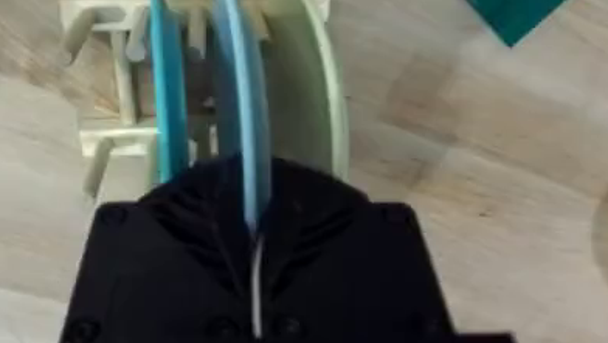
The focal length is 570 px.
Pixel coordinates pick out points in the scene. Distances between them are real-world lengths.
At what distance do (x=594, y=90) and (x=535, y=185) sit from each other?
2.51 inches

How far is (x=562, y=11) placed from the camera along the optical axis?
0.30 meters

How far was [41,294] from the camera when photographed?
0.34 metres

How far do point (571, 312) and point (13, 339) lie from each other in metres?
0.37

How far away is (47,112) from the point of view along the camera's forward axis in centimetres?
28.6

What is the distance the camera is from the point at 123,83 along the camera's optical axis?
10.77 inches

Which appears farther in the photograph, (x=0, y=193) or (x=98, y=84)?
(x=0, y=193)

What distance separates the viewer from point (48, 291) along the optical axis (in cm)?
34.2

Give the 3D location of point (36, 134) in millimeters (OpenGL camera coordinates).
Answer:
(-143, 20, -290)

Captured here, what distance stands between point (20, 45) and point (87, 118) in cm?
4.9

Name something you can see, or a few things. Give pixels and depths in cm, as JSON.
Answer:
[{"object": "dish rack", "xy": [107, 128], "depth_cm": 28.2}]

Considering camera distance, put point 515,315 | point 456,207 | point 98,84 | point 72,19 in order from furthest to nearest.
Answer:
point 515,315
point 456,207
point 98,84
point 72,19

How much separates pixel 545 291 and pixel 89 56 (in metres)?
0.33

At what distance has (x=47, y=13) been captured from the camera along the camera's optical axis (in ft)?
0.86

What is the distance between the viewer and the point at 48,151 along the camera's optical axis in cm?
29.6

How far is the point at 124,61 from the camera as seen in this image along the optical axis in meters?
0.27

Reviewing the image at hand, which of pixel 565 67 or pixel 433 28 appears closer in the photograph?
pixel 433 28

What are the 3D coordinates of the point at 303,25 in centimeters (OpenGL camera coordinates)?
(0.0, 5.4, -20.9)
